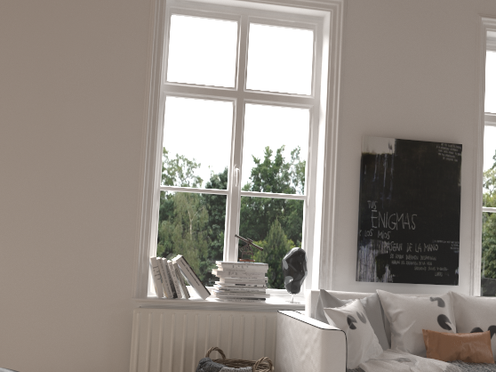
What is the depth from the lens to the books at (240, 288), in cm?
481.3
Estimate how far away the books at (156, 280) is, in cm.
469.6
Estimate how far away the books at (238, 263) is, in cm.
480.1
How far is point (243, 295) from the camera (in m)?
4.784
